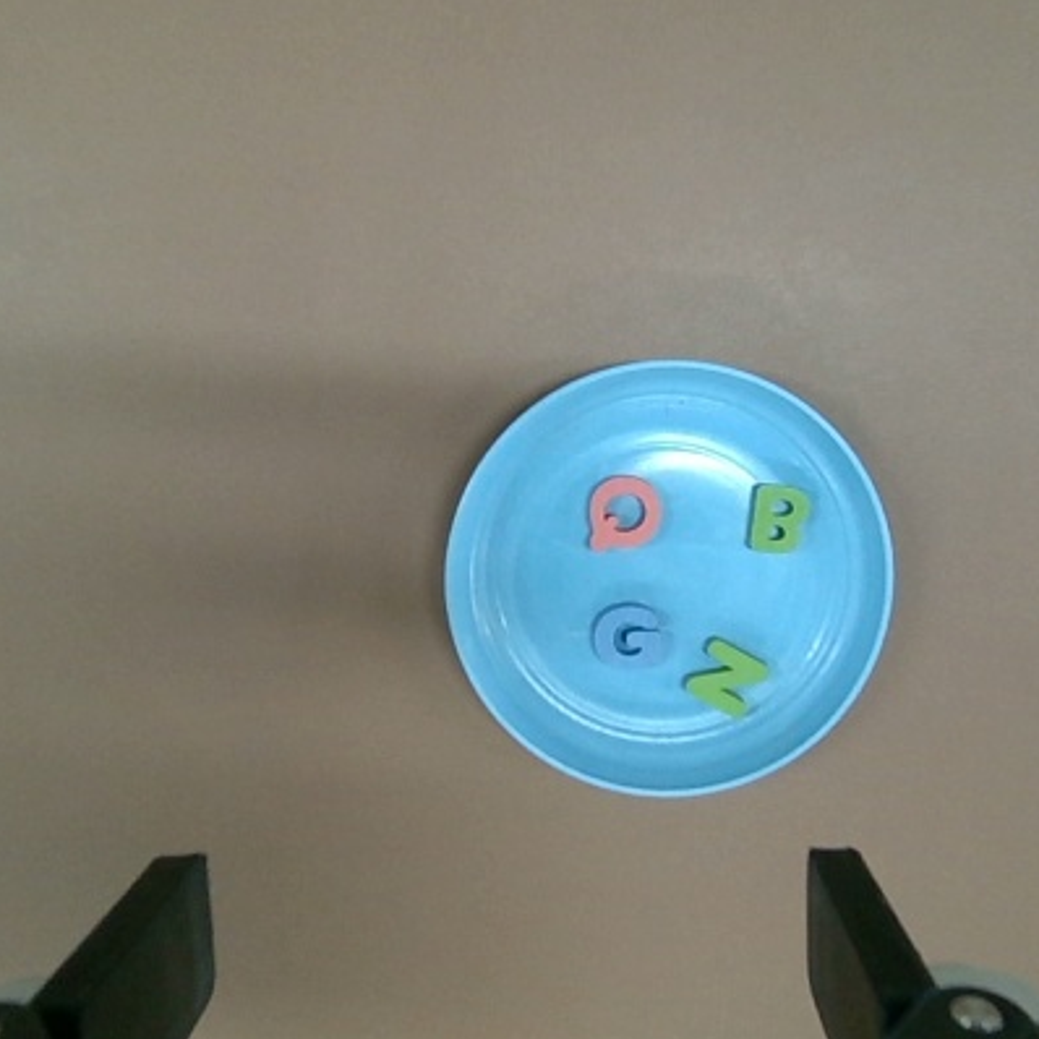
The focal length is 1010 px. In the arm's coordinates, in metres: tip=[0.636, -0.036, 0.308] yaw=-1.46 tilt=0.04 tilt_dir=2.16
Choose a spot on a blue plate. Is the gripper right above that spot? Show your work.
Blue plate: at (518, 573)
Spot straight below the gripper: (566, 543)
Offset right in the image ≈ -0.023 m
Offset up in the image ≈ -0.014 m
Image right, in the arm's axes = (cos(yaw), sin(yaw)) = (cos(-1.46), sin(-1.46)) = (0.111, -0.994)
Image up, in the arm's axes = (-sin(yaw), cos(yaw)) = (0.994, 0.111)
Move = offset right · image right + offset up · image up = -0.023 · (0.111, -0.994) + (-0.014) · (0.994, 0.111) = (-0.016, 0.021) m
New position = tip + move = (0.636, -0.036) + (-0.016, 0.021) = (0.620, -0.015) m
Length of the move = √((-0.016)² + 0.021²) = 0.026 m
Lined up (within 0.02 m)? 0.026 ≥ 0.02, so no
